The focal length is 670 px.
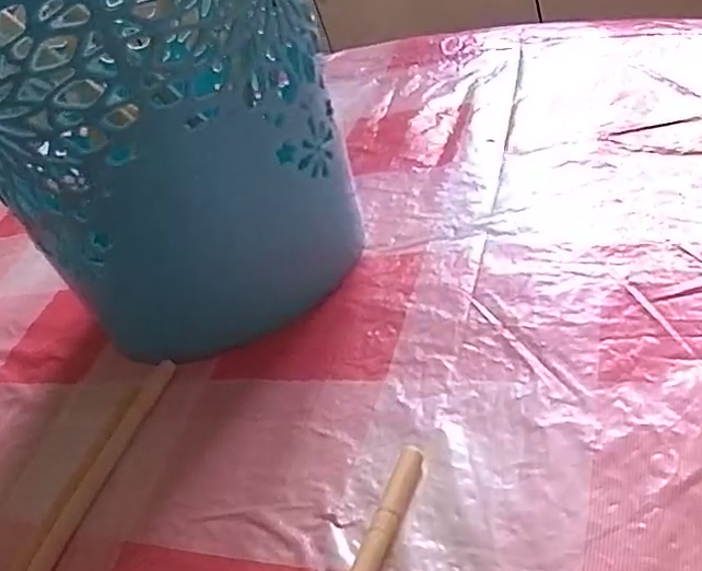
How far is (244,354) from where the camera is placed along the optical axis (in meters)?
0.202

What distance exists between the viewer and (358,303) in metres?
0.205

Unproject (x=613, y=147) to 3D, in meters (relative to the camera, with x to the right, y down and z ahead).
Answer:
(0.098, -0.056, 0.239)

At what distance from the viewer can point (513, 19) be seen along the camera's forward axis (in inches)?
41.77

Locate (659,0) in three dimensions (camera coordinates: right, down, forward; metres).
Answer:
(0.491, -0.494, 0.951)

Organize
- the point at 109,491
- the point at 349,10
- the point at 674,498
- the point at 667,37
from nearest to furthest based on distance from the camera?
the point at 674,498
the point at 109,491
the point at 667,37
the point at 349,10

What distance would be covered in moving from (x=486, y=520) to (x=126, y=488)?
98 millimetres

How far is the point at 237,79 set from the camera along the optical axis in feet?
0.541

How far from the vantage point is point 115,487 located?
17.2cm

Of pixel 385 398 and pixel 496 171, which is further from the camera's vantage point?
pixel 496 171

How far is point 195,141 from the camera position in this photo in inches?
6.53

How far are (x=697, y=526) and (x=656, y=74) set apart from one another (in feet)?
0.766

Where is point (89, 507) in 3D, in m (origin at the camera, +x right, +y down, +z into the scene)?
(-0.073, 0.058, 0.168)

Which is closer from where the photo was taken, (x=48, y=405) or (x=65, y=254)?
(x=65, y=254)

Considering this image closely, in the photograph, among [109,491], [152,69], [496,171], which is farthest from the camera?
[496,171]

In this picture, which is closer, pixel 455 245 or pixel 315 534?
pixel 315 534

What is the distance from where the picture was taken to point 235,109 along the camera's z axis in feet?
0.550

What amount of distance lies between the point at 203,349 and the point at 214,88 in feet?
0.268

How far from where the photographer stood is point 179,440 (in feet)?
0.589

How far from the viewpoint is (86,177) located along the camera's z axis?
163 millimetres

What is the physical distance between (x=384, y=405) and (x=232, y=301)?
0.188ft

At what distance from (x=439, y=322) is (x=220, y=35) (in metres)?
0.097

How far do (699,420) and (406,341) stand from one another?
0.081 meters
